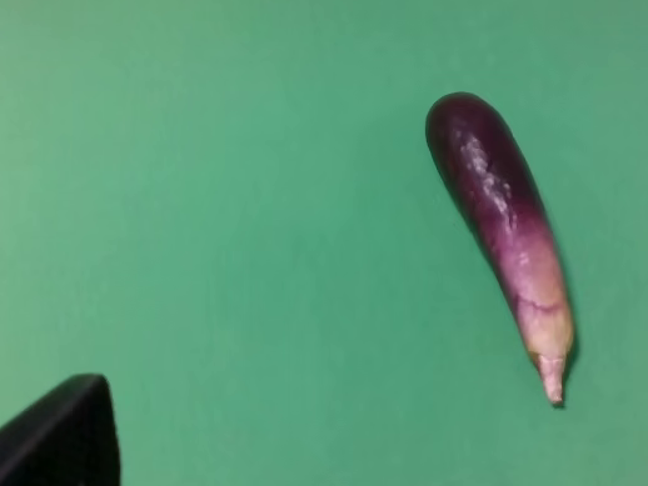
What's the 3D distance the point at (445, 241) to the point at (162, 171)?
15 centimeters
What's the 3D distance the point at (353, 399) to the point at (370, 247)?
8 centimeters
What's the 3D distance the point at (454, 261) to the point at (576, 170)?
8 centimeters
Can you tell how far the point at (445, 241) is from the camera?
36 centimeters
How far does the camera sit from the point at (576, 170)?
37 centimeters
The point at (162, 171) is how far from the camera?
39 centimeters
